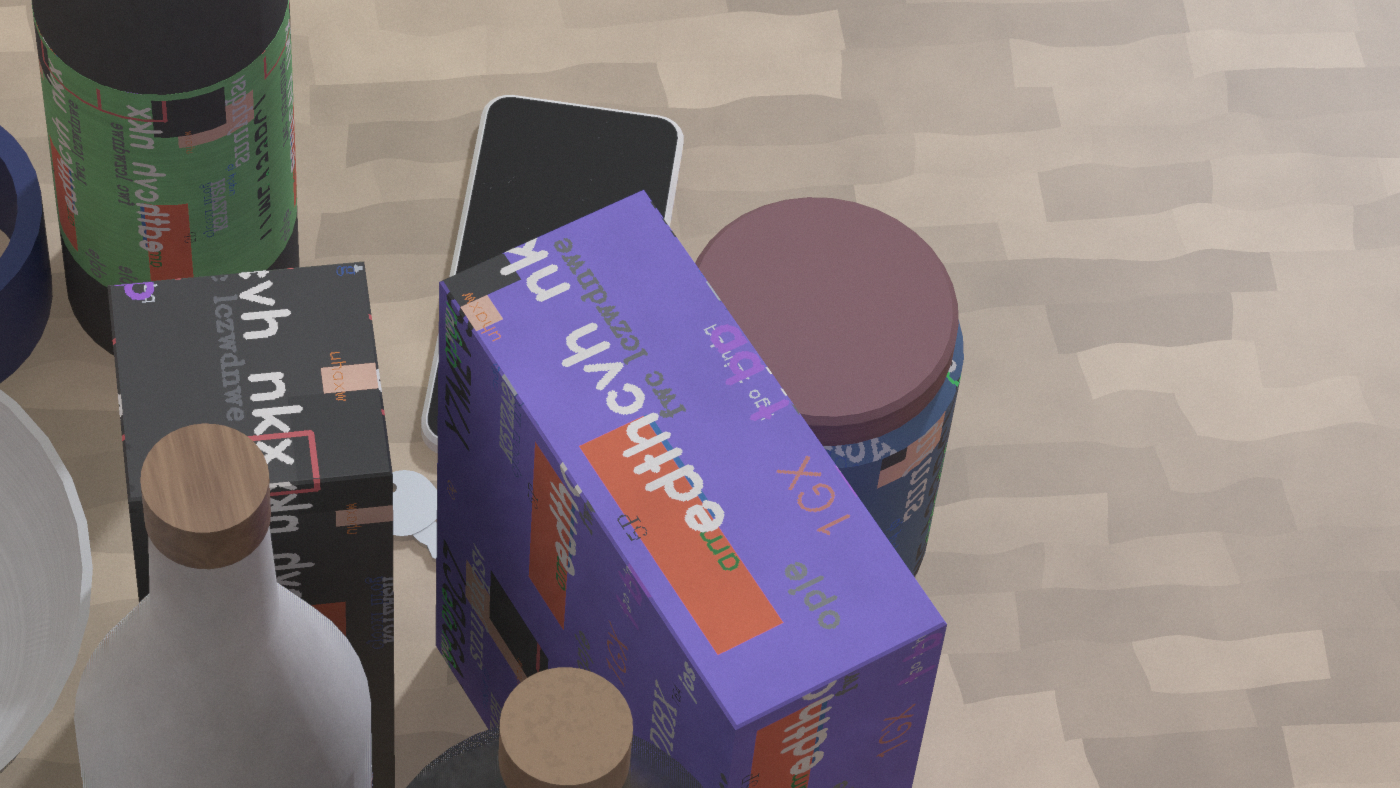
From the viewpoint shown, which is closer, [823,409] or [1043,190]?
[823,409]

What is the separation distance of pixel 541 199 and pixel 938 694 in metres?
0.218

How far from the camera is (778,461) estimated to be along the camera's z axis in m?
1.125

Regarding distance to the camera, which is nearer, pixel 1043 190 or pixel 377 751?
pixel 377 751

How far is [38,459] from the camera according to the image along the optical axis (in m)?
1.289

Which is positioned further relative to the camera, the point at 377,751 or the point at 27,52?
the point at 27,52

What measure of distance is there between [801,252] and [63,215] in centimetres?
24.1

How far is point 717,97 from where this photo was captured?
144.1 cm

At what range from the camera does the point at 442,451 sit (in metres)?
1.219

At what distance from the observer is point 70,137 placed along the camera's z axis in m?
1.280

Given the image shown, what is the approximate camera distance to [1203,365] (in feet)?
4.573

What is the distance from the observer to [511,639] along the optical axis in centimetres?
123.8

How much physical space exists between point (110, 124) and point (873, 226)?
0.748 feet

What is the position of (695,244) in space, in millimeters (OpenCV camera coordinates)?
(-1, -49, 1408)

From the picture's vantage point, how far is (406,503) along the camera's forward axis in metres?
1.344

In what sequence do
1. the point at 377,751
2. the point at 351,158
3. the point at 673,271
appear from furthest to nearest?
the point at 351,158
the point at 377,751
the point at 673,271

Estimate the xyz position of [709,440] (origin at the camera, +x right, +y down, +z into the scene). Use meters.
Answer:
(0.003, 0.012, 1.128)

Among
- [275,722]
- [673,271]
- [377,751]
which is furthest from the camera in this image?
[377,751]

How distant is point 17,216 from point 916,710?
0.368 metres

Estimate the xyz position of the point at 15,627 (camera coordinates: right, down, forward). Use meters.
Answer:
(-0.208, 0.071, 1.293)

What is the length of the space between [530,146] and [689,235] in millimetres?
61

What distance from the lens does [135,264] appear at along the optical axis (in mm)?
1319

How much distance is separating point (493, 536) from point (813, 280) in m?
0.125
